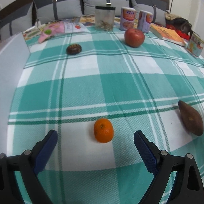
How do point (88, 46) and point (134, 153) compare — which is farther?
point (88, 46)

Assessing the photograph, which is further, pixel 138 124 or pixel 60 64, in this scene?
pixel 60 64

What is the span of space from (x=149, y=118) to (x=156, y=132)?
0.091 feet

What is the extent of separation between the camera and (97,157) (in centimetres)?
12.8

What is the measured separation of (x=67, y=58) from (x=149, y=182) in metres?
0.320

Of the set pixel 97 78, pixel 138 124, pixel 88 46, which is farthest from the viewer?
pixel 88 46

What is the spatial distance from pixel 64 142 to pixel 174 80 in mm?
287

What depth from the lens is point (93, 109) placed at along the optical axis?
16.8 cm

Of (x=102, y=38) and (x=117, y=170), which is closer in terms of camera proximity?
(x=117, y=170)

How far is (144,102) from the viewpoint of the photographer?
0.585ft

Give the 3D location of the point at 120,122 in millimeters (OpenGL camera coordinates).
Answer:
(29, -32, -158)

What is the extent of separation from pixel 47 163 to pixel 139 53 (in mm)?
338

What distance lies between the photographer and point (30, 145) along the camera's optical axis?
0.128 meters

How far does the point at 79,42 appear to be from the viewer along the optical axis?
0.296 meters

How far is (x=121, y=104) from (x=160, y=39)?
17.12 inches

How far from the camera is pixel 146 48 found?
295 millimetres

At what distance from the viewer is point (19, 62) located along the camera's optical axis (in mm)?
203

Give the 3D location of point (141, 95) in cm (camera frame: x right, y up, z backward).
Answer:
(7.6, 1.2, -18.6)

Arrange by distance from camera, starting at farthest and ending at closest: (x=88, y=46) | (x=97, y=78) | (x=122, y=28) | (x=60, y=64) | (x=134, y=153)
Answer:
(x=122, y=28) > (x=88, y=46) > (x=60, y=64) > (x=97, y=78) > (x=134, y=153)

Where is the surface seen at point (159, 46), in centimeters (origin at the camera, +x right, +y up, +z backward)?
(23.7, 22.6, -32.4)

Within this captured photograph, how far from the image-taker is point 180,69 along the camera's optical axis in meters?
0.249

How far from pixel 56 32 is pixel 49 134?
0.411 metres

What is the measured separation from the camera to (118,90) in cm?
19.1
